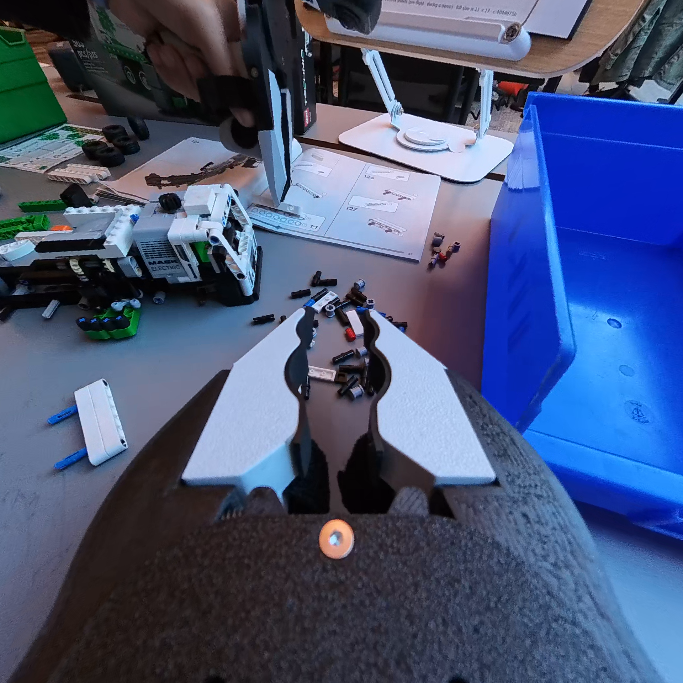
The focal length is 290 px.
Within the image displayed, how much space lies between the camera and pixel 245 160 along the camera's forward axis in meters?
0.34

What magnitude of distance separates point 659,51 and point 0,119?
145.94 inches

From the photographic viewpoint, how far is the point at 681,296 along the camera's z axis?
243 mm

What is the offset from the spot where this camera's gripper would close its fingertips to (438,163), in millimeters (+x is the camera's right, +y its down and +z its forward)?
(131, -222, 231)

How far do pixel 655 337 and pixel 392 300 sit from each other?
0.20 m

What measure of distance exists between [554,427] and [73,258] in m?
0.33

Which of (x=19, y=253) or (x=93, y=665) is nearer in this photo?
(x=93, y=665)

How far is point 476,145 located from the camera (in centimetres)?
41.7

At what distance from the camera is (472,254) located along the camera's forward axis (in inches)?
10.90

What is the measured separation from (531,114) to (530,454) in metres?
0.26

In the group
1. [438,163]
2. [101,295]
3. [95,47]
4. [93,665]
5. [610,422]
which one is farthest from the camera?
[95,47]

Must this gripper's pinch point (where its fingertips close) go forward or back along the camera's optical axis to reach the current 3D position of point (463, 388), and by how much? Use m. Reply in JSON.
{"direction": "back", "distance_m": 0.066}

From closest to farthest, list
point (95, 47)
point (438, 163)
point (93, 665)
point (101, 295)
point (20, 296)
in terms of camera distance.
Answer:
point (93, 665)
point (101, 295)
point (20, 296)
point (438, 163)
point (95, 47)

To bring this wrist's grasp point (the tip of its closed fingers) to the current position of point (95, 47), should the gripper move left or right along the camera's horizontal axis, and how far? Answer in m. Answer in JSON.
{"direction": "left", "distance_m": 0.357}

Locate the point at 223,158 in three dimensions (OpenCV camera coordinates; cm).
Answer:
(-15.9, -24.6, 38.5)

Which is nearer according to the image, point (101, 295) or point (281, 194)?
point (101, 295)

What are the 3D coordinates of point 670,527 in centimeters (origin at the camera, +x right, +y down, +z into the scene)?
(13.6, 7.7, 11.8)

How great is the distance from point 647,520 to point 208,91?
0.38 metres

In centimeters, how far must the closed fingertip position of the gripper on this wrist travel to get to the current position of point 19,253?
32.5

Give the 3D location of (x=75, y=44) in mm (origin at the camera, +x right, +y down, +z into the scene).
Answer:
(-390, -436, 420)

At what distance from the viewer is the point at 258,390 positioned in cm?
8.6

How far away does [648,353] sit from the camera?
0.685 feet

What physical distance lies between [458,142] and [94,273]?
1.543 ft

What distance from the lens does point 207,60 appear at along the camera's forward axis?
0.23 m

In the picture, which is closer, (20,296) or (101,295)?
(101,295)

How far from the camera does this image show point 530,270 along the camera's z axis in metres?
0.13

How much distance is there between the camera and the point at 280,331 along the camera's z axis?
0.374 feet
